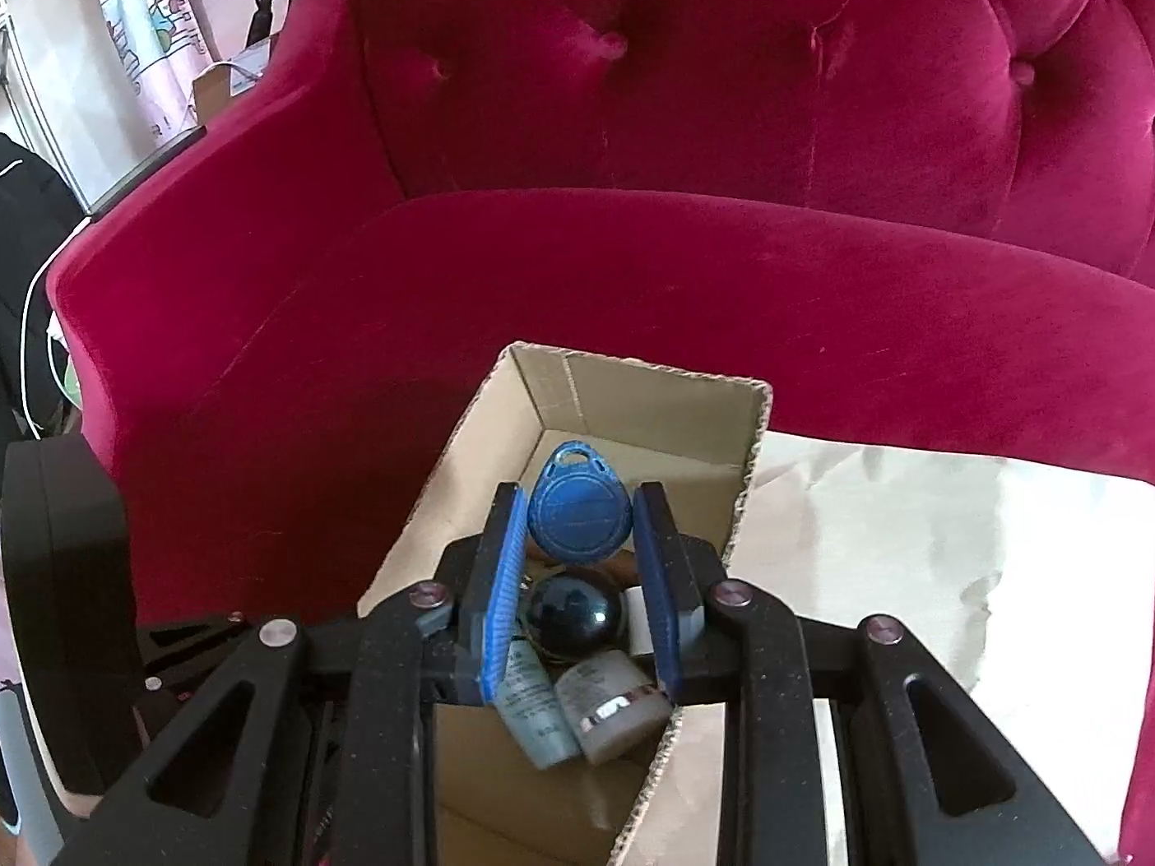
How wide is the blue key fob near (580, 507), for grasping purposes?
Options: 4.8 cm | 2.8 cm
2.8 cm
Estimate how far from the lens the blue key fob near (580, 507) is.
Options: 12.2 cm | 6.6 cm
12.2 cm
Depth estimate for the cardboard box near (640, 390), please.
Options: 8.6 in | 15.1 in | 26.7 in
8.6 in
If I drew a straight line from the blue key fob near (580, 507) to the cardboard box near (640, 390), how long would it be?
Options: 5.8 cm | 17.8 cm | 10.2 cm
10.2 cm
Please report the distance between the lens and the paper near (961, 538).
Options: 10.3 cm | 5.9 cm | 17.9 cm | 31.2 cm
17.9 cm
